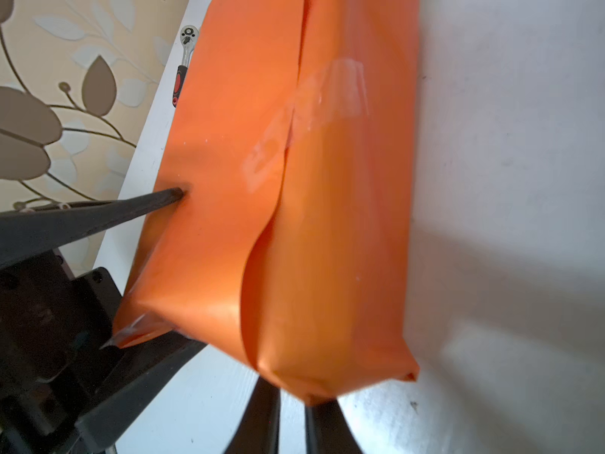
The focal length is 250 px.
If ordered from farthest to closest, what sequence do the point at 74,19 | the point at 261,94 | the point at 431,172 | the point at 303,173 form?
the point at 74,19 > the point at 431,172 > the point at 261,94 > the point at 303,173

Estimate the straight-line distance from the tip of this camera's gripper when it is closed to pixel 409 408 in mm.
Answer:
61

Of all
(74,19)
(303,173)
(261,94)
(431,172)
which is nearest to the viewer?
(303,173)

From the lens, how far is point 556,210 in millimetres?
100

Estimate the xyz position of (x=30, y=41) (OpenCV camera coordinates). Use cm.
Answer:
(-49.4, -31.5, 43.1)

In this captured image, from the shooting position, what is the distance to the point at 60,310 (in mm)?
124

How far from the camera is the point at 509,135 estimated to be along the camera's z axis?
11.4 cm

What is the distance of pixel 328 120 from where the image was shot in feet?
0.268

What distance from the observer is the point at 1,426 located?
103mm

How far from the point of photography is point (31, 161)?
18.37 inches

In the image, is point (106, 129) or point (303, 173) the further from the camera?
point (106, 129)

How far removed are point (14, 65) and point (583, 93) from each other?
0.736 m

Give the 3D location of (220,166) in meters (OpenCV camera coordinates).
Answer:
(-0.038, -0.026, 0.115)

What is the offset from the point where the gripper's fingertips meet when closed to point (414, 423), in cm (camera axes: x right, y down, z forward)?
(5.3, 3.1, 1.8)

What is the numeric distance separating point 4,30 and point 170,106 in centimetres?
30.5

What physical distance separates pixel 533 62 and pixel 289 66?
109mm

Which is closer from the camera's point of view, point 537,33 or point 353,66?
point 353,66

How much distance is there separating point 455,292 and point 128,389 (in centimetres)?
15.6

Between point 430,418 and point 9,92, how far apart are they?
72.6cm

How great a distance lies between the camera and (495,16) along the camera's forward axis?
129 mm

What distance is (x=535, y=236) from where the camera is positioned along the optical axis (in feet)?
0.335

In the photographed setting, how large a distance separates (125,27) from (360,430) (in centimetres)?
75.7

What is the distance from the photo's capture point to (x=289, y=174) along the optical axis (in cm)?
7.8

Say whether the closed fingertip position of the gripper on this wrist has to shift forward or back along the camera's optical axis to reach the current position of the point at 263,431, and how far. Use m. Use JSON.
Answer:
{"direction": "back", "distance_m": 0.034}

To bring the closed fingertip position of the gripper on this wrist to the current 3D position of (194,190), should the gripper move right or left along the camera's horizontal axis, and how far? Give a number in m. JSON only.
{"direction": "left", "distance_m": 0.049}

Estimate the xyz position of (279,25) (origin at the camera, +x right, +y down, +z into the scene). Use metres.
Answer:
(-0.010, -0.082, 0.107)

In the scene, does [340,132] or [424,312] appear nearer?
[340,132]
